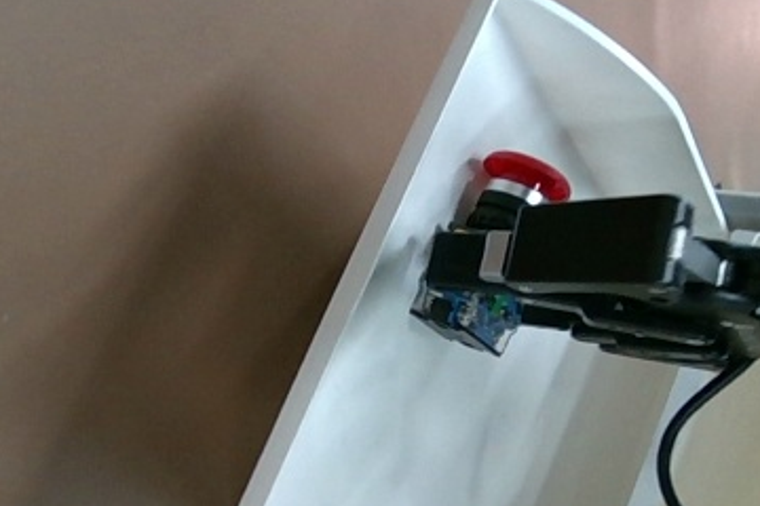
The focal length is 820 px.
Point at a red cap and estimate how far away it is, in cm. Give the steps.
Position in the image: (511, 165)
Opposite edges: (487, 157), (571, 191)
Size in the image = sqrt((571 - 487)^2 + (191 - 157)^2) = 91 px
Real size: about 3.8 cm
Depth = focal length * real size / size in the image = 820 * 3.8 / 91 = 34.2 cm
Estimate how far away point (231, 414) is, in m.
0.48
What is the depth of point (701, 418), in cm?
40.4
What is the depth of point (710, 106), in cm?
92.2
